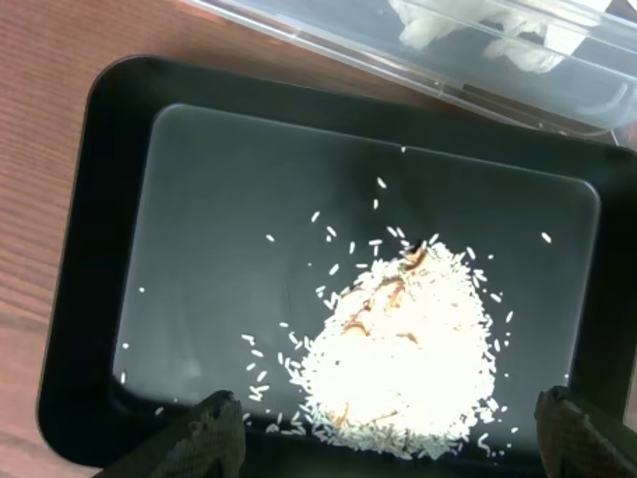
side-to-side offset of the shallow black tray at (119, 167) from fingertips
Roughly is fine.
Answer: 13 centimetres to the left
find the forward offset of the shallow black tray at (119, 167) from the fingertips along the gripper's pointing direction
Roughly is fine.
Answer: 15 centimetres
